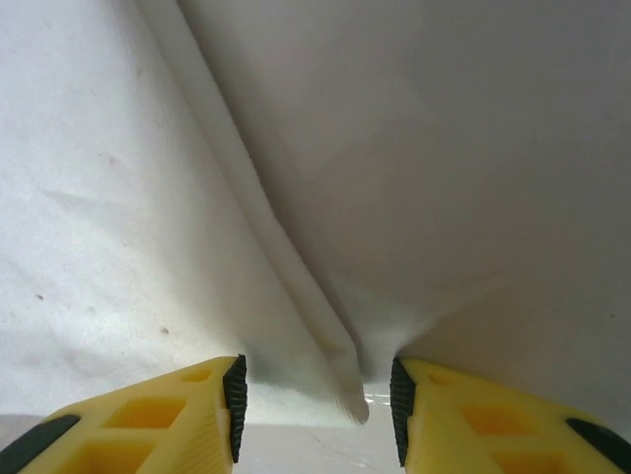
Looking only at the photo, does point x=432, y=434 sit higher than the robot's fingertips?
no
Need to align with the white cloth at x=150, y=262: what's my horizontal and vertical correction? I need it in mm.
left by 45 mm, up by 20 mm
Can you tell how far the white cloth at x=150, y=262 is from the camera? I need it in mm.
102 mm
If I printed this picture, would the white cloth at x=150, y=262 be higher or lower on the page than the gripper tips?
higher
